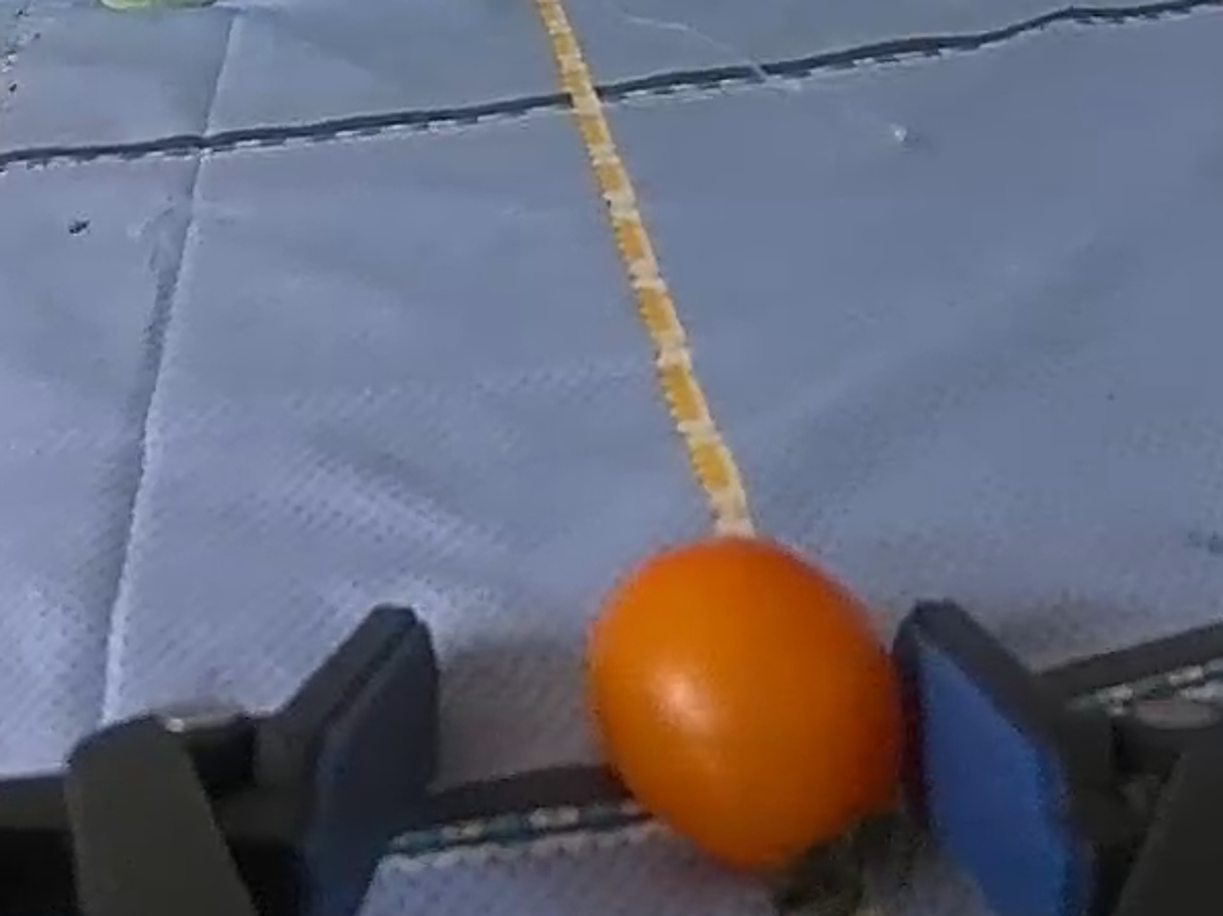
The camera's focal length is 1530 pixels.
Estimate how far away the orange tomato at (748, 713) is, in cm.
14.4
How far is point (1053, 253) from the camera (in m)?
0.234
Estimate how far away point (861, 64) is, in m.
0.295
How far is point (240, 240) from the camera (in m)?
0.246
